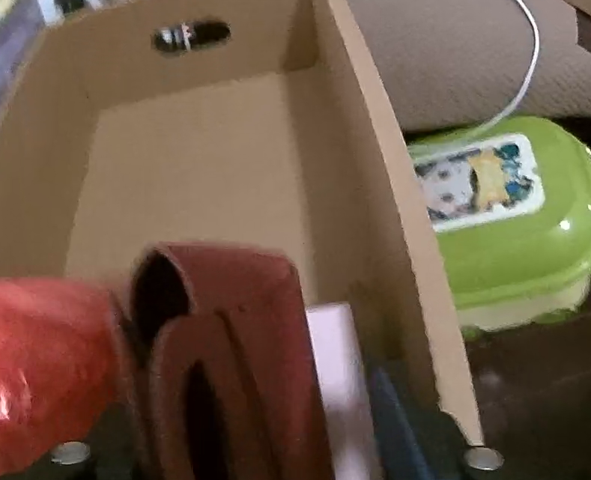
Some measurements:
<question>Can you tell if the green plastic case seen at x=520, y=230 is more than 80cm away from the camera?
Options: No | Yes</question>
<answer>No</answer>
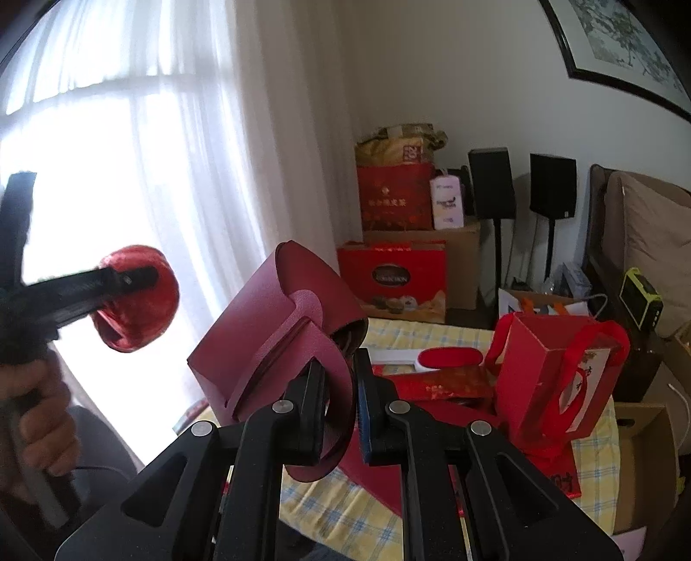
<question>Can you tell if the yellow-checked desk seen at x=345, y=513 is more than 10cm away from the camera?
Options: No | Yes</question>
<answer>Yes</answer>
